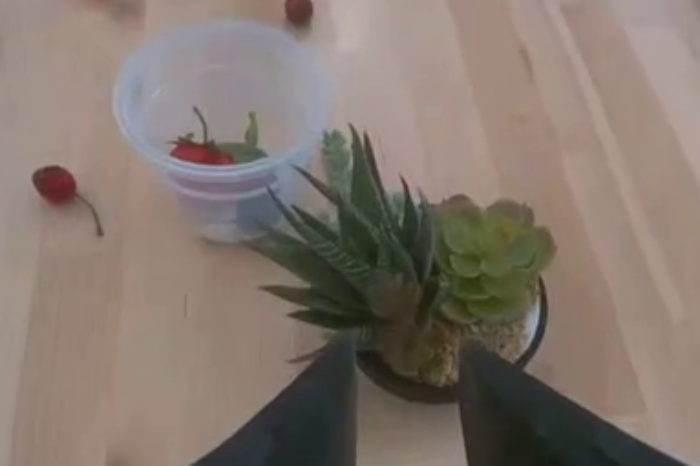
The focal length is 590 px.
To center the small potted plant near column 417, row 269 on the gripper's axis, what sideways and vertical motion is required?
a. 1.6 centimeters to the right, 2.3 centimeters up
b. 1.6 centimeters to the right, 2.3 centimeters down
b.
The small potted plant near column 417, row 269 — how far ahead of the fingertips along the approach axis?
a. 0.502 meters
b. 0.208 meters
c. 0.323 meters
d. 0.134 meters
d.
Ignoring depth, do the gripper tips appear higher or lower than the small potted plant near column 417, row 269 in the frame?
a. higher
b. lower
b.
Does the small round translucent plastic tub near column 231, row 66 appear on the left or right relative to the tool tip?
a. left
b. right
a.
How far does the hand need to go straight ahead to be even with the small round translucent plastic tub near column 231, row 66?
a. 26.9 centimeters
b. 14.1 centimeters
a.
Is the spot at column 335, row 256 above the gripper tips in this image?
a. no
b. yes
b.
